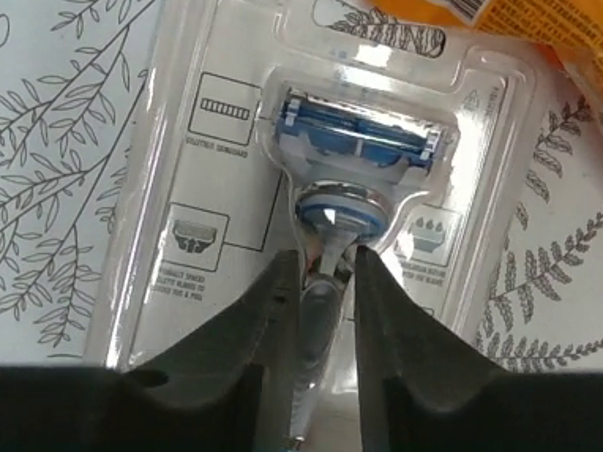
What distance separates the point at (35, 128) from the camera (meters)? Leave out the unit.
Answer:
0.159
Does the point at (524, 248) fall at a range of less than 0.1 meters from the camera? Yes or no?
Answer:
no
